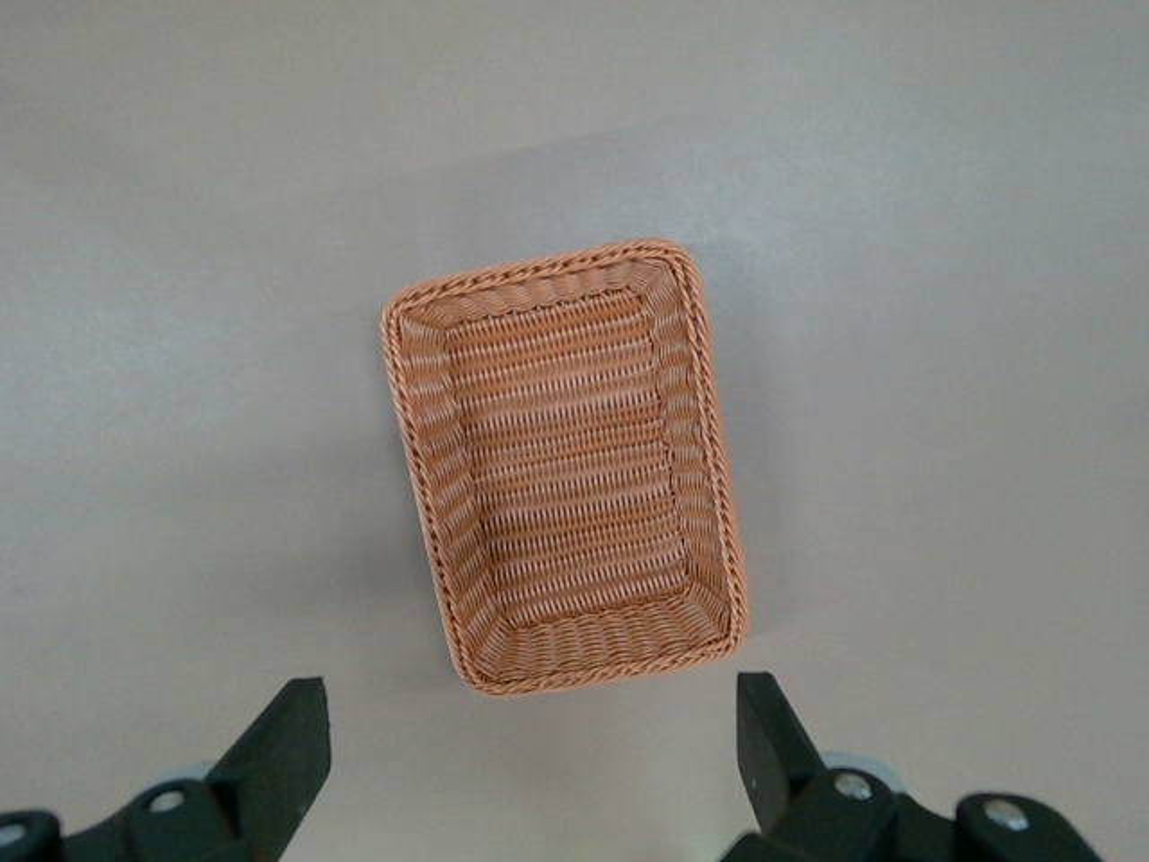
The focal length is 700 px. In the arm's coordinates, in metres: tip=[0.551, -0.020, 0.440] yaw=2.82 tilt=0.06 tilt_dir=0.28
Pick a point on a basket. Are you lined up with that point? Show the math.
Basket: pixel (559, 464)
Spot straight below the gripper: (584, 428)
Error right in the picture ≈ -0.022 m
Error up in the picture ≈ -0.031 m
Picture right, in the arm's axes = (cos(yaw), sin(yaw)) = (cos(2.82), sin(2.82)) = (-0.949, 0.316)
Picture up, in the arm's axes = (-sin(yaw), cos(yaw)) = (-0.316, -0.949)
Move = error right × picture right + error up × picture up = -0.022 × (-0.949, 0.316) + (-0.031) × (-0.316, -0.949) = (0.031, 0.022) m
Target = tip + move = (0.551, -0.020) + (0.031, 0.022) = (0.582, 0.002) m
Distance to move = √(0.031² + 0.022²) = 0.038 m
Lined up (within 0.02 m)? 0.038 ≥ 0.02, so no
